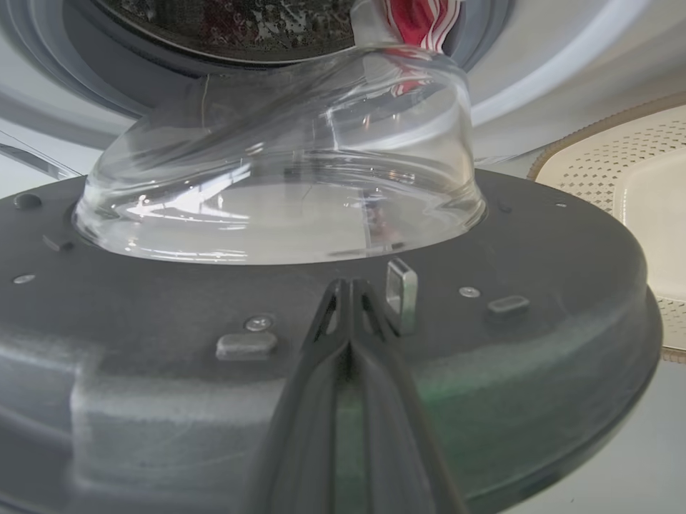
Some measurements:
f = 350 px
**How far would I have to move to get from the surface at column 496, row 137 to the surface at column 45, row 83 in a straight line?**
Looks like 42.9 centimetres.

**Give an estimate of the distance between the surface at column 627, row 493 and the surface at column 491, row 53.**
Looks like 56.7 centimetres.

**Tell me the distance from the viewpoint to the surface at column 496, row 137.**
About 43.5 centimetres.

